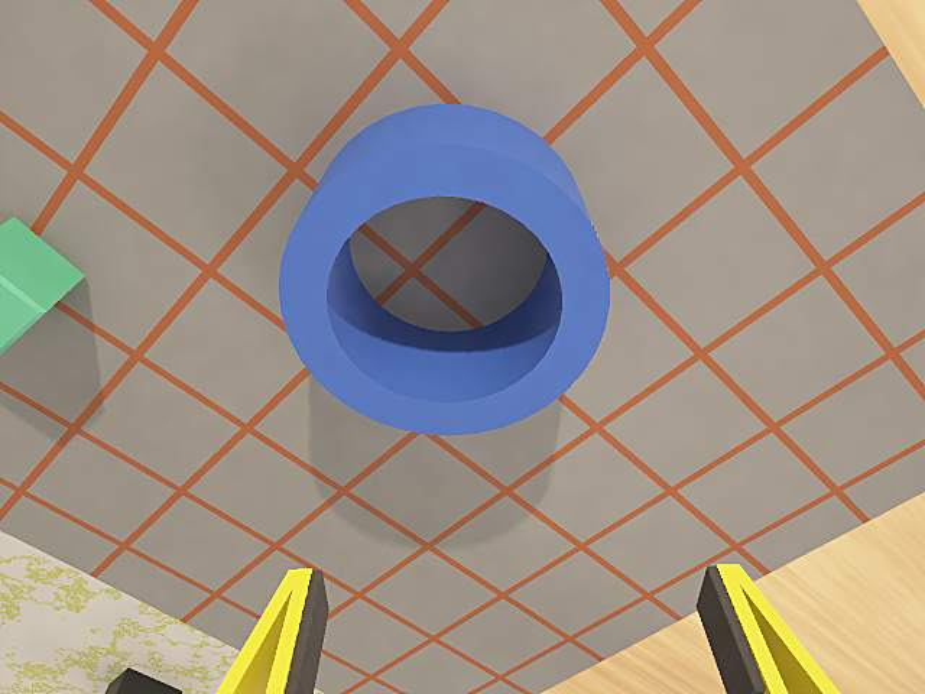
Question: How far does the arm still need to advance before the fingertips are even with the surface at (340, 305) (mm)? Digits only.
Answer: 128

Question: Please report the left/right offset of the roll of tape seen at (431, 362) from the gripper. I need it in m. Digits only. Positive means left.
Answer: +0.020

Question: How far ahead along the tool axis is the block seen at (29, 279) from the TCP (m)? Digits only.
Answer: 0.139

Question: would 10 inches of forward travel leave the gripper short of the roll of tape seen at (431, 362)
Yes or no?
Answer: no

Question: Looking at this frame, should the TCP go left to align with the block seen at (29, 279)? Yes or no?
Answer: yes

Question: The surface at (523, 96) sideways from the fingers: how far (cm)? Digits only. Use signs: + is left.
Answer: -1.3

